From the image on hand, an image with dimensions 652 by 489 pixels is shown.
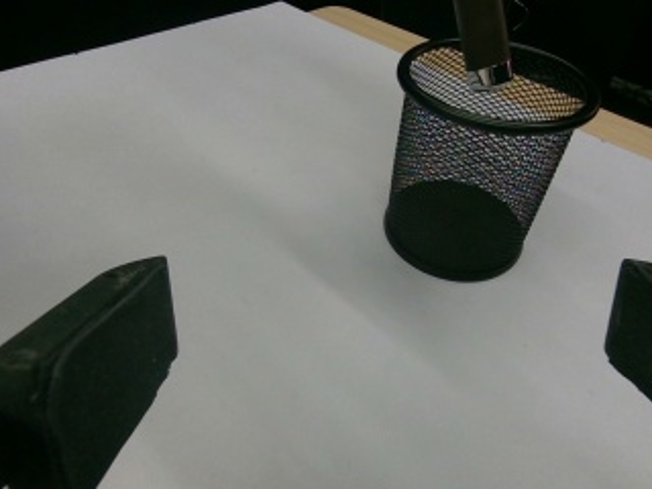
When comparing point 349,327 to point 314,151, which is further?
point 314,151

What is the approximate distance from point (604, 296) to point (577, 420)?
79 mm

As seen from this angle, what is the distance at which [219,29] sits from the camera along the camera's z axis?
0.474 metres

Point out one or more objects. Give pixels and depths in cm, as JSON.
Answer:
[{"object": "cup", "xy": [479, 161], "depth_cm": 18.4}]

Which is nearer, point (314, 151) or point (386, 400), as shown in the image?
point (386, 400)

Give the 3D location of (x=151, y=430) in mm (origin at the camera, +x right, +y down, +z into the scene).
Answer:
(-70, 76, 183)

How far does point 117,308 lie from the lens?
6.7cm

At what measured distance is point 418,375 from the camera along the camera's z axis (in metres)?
0.200

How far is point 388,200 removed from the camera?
0.285 m

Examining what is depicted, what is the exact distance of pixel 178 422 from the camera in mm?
186

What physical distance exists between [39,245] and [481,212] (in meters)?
0.239

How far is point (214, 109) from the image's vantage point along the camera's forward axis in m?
0.361

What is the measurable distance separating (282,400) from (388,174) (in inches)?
6.77

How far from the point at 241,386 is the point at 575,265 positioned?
19.4 cm

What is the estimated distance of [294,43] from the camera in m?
0.452

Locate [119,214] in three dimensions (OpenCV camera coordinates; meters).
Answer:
(-0.124, -0.018, 0.273)

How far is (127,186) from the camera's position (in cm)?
29.2
